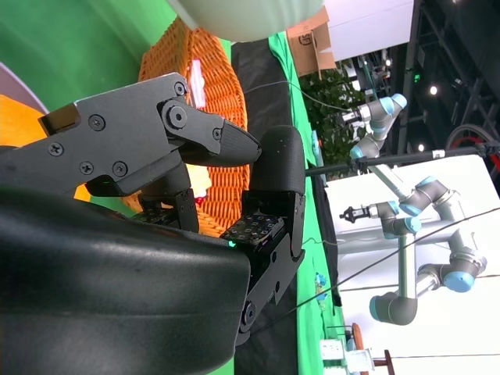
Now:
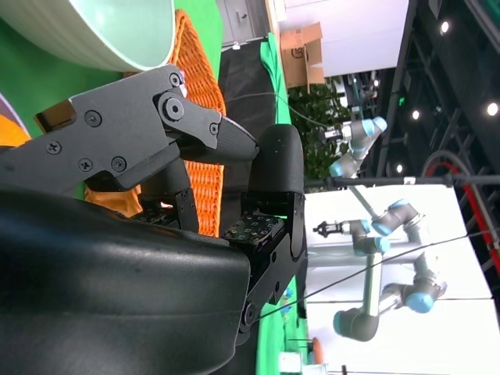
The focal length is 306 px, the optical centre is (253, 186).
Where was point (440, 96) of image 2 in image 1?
[458, 68]
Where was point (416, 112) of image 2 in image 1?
[433, 88]
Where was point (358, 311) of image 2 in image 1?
[394, 295]
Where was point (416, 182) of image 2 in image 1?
[446, 154]
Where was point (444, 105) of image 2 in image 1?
[463, 76]
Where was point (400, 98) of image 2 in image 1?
[415, 75]
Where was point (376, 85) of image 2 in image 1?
[388, 65]
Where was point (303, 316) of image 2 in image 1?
[338, 304]
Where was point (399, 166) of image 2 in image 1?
[420, 145]
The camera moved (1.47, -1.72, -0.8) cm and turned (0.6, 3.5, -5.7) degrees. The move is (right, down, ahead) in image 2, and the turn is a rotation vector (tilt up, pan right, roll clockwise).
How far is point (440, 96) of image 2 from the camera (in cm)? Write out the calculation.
Same point in image 1: (458, 68)
Lens distortion: small
With the camera's turn undone = (458, 68) rotated by (-0.6, -3.5, 5.7) degrees = (441, 95)
Shift in x = 441 − 440 = 1 px, too small to triangulate
Depth by eye ≈ 451.2 cm
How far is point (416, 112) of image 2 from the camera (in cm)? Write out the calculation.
Same point in image 1: (433, 88)
Lens distortion: small
With the camera's turn undone = (433, 88) rotated by (-0.6, -3.5, 5.7) degrees = (416, 112)
Shift in x = 416 − 416 = 0 px, too small to triangulate
Depth by eye ≈ 541.7 cm
